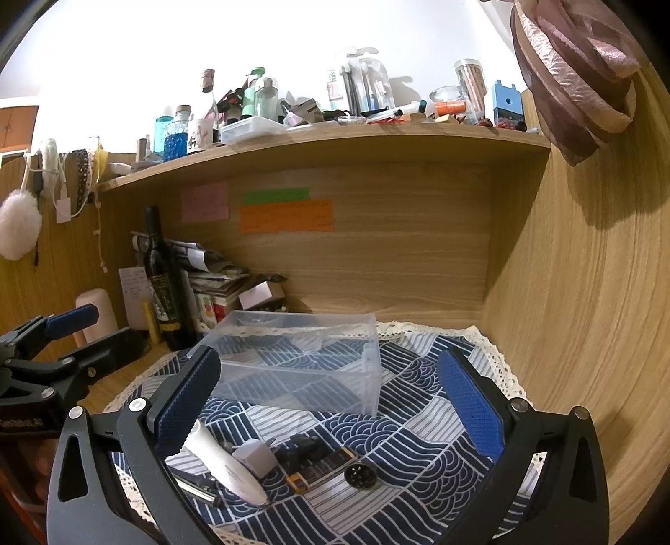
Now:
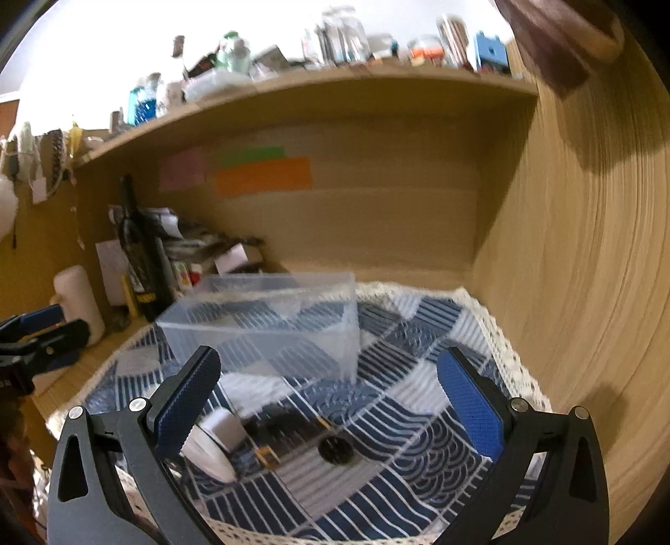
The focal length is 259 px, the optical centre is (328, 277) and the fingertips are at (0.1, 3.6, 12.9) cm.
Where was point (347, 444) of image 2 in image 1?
[370, 471]
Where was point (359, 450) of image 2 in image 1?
[380, 476]
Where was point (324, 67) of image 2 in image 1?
[354, 118]
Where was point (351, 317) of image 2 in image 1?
[370, 354]
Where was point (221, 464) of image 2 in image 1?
[254, 489]
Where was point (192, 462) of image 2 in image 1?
[224, 486]
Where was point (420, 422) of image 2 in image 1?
[434, 451]
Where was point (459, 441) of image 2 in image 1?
[469, 467]
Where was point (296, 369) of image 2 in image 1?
[320, 403]
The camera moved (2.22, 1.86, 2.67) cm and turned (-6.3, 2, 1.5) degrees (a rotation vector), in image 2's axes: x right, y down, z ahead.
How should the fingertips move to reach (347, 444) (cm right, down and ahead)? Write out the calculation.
Same point in image 1: (370, 471)
Lens distortion: too large to triangulate
Estimated depth ~ 20.5 cm
Right of the camera ~ 1.8 cm
Down from the camera ~ 15.5 cm
Offset = (right, down, depth) - fingertips = (1.8, 15.5, 20.5) - (0.1, 3.6, 12.9) = (1.7, 11.9, 7.6) cm
Would closing now pinch that exact spot? no
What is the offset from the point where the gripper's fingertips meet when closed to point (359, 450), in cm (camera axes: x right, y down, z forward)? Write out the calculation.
Same point in image 1: (380, 476)
Lens distortion: too large to triangulate
Estimated depth ~ 20.1 cm
Right of the camera ~ 2.8 cm
Down from the camera ~ 16.0 cm
Offset = (right, down, depth) - fingertips = (2.8, 16.0, 20.1) - (0.1, 3.6, 12.9) = (2.7, 12.4, 7.2) cm
Would closing now pinch that exact spot? no
